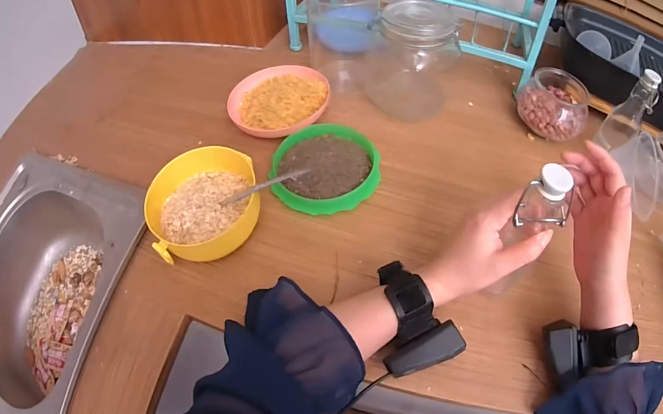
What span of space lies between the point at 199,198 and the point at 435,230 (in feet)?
0.86

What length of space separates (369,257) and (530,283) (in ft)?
0.58

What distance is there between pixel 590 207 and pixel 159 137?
54.7 centimetres

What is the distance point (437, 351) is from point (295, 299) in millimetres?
131

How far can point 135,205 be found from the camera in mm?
423

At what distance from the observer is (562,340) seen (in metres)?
0.27

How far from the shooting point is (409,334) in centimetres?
29.8

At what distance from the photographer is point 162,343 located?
1.104 feet

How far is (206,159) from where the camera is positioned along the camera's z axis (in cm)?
43.1

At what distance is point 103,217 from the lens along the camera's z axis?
42.8 cm

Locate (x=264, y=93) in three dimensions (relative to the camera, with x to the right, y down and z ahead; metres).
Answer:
(-0.098, -0.159, 0.501)

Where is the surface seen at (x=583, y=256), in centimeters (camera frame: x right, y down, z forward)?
(23.0, 4.5, 28.0)

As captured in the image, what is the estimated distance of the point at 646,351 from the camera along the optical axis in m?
0.29

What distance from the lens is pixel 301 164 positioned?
437 mm

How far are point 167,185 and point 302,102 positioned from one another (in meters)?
0.20

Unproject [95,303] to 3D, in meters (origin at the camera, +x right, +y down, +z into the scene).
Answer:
(-0.276, 0.105, 0.351)

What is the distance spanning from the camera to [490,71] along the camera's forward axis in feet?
1.80

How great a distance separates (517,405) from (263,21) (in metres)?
0.66
